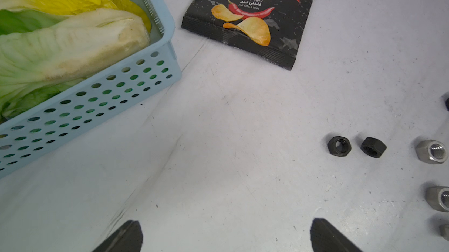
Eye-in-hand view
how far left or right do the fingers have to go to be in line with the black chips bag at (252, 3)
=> Right by 0.047 metres.
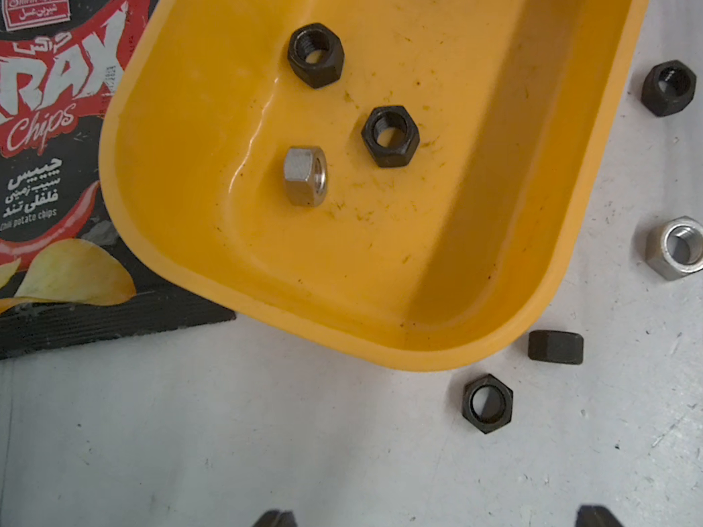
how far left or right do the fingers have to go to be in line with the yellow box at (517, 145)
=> Right by 0.047 metres.
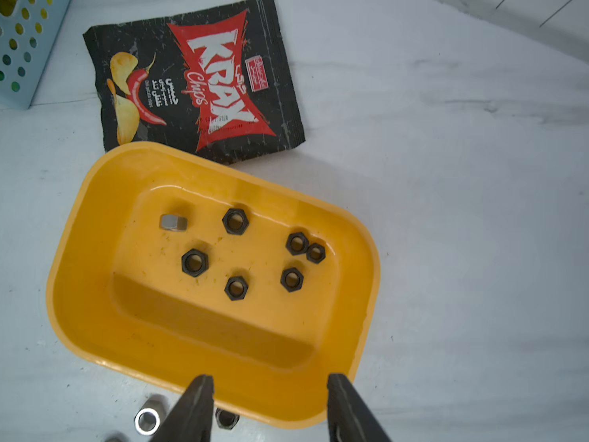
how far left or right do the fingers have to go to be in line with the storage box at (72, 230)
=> Left by 0.154 metres.
